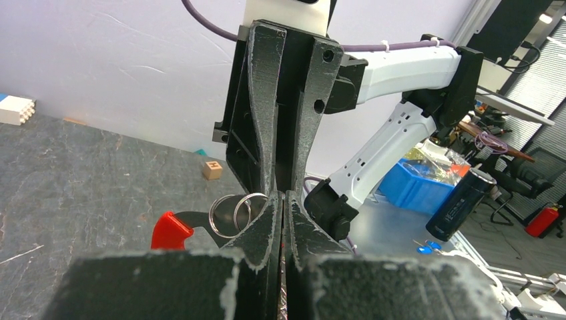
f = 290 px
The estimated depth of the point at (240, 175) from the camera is 204 mm.
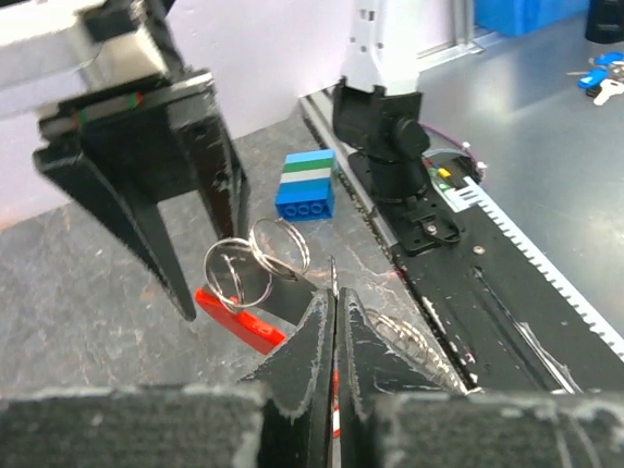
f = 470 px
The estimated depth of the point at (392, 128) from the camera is 450 mm.
